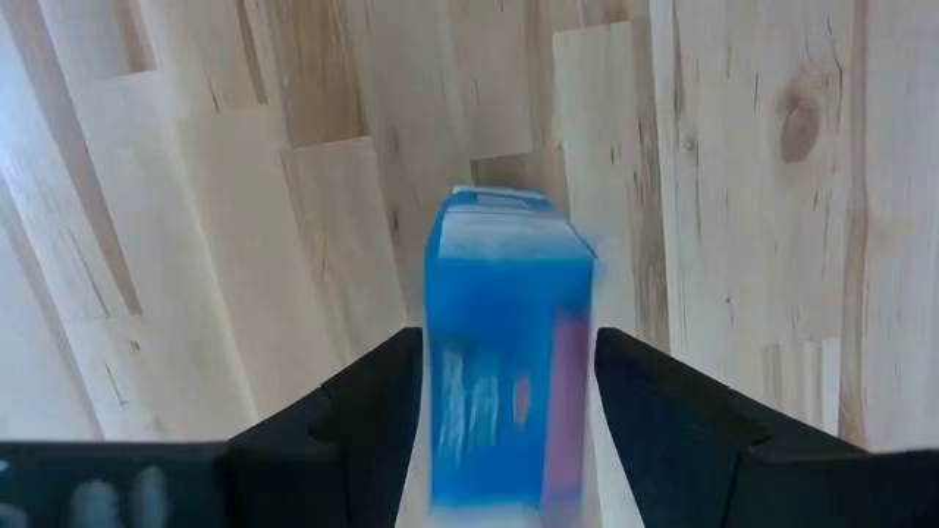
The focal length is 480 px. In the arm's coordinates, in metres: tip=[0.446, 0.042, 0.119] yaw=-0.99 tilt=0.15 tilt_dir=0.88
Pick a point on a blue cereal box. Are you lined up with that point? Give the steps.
Blue cereal box: at (505, 338)
Going straight down, the gripper lands at: (515, 345)
Error right in the image ~ -0.003 m
Error up in the image ~ 0.002 m
Image right, in the arm's axes = (cos(yaw), sin(yaw)) = (cos(-0.99), sin(-0.99)) = (0.549, -0.836)
Image up, in the arm's axes = (-sin(yaw), cos(yaw)) = (0.836, 0.549)
Move = error right * image right + error up * image up = -0.003 * (0.549, -0.836) + 0.002 * (0.836, 0.549) = (0.000, 0.004) m
Goal = tip + move = (0.446, 0.042) + (0.000, 0.004) = (0.446, 0.046) m
Length of the move = sqrt(0.000**2 + 0.004**2) = 0.004 m
Lined up (within 0.02 m)? 0.004 < 0.02, so yes
